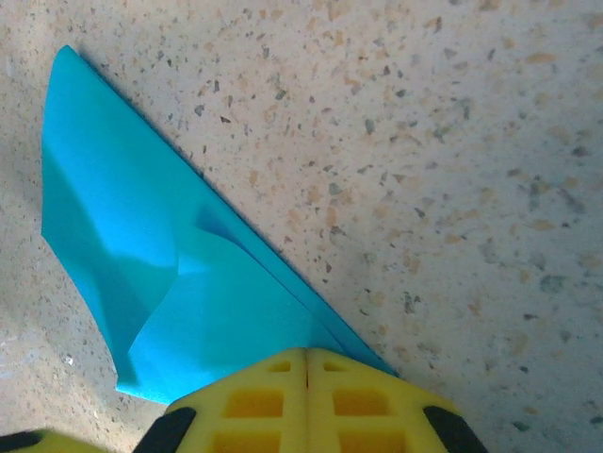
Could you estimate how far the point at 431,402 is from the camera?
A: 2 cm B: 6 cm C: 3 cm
B: 6 cm
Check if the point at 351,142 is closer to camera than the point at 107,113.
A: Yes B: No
A: Yes
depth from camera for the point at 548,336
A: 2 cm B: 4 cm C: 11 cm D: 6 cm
D: 6 cm
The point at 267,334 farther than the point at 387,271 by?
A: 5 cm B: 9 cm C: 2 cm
C: 2 cm
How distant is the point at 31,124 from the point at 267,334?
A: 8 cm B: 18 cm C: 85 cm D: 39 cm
B: 18 cm
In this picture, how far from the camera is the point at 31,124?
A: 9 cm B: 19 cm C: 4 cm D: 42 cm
B: 19 cm
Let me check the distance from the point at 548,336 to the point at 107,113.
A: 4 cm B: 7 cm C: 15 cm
C: 15 cm
